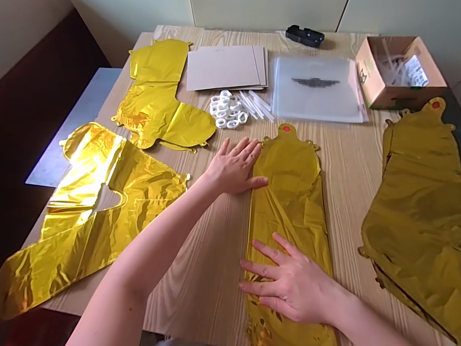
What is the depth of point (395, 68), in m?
0.490
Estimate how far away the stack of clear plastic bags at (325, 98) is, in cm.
56.3
